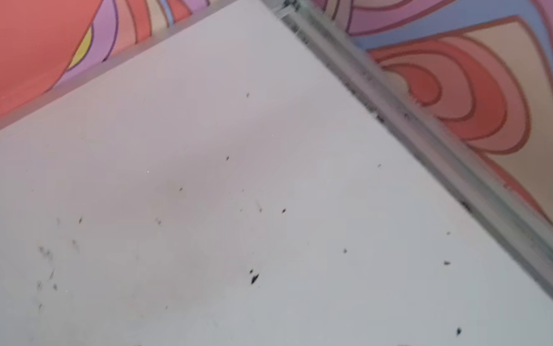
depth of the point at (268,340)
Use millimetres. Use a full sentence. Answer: The estimated depth of the point at (268,340) from the camera is 308 mm.
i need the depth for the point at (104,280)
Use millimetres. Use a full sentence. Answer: From where the picture was taken, the point at (104,280) is about 325 mm away.
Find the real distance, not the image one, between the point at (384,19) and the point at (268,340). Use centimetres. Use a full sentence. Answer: The real-world distance between the point at (384,19) and the point at (268,340) is approximately 29.9 cm.
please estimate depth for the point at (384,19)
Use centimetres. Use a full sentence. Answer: The camera is separated from the point at (384,19) by 43.3 cm.
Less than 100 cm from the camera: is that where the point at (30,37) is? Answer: Yes
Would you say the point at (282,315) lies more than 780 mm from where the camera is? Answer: No
